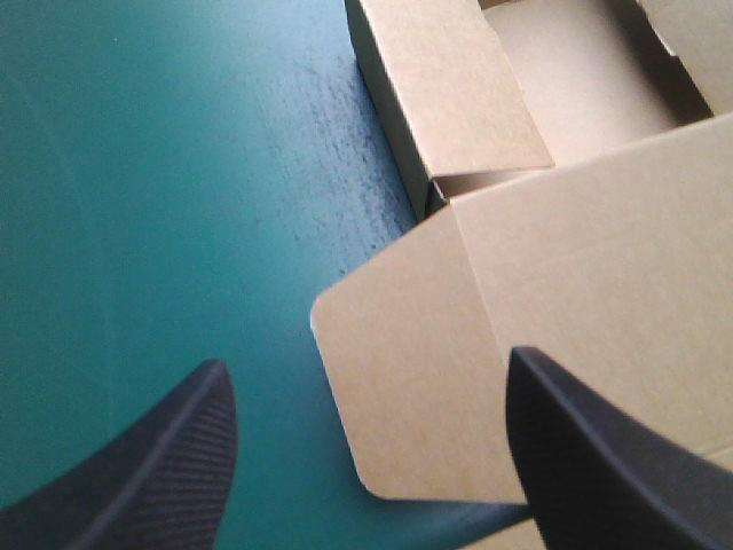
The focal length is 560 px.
Prompt: To point the jaws dead-on at the box at (574,97), how much should they move horizontally and vertically in the gripper's frame? A rough figure will do. Use a full sentence.
Response: Pointing the fingers straight at the box at (574,97) calls for a shift of 17 cm to the right and 2 cm up.

Prompt: how far forward must the claw go to be level with the box at (574,97)
A rough figure will do. Use a full sentence.
Response: Counting only the direction the gripper points, the box at (574,97) is ahead of the jaw tips by 35 cm.

